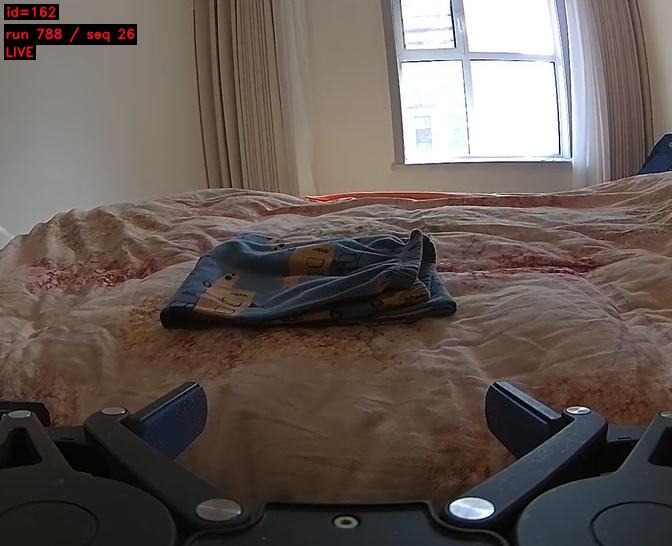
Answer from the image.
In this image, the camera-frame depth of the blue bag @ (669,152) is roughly 1.89 metres.
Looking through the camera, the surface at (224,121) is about 2.87 metres away.
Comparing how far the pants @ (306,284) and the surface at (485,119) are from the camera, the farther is the surface at (485,119).
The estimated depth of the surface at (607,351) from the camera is 0.23 metres.
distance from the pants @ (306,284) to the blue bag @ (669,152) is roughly 2.61 metres
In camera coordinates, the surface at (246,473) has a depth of 0.21 metres.
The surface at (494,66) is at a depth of 3.13 metres.
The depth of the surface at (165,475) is 0.06 metres.
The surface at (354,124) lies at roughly 2.86 metres from the camera.
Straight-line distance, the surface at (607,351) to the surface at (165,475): 0.26 metres.
